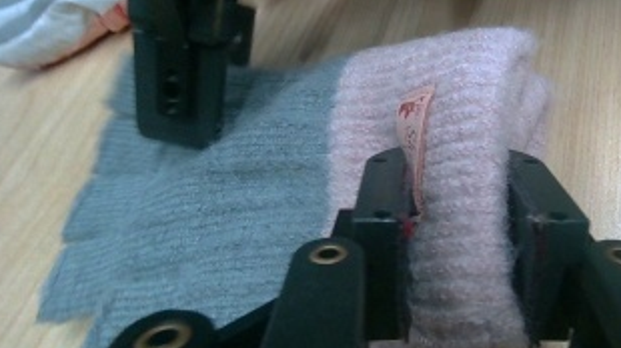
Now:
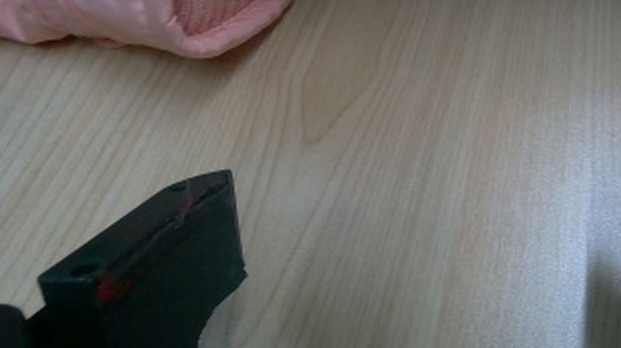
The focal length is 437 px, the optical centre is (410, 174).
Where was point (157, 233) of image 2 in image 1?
on the gripper
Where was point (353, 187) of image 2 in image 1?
hidden
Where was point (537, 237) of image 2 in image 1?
out of view
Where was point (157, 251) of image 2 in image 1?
on the gripper
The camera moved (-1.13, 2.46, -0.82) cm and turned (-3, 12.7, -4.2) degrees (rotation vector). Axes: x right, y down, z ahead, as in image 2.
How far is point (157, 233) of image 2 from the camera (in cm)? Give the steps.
In image 1: it moves with the camera, so can't triangulate
Depth by eye ≈ 6.4 cm
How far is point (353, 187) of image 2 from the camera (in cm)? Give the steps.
In image 1: hidden, so can't triangulate
Depth by eye ≈ 12.3 cm
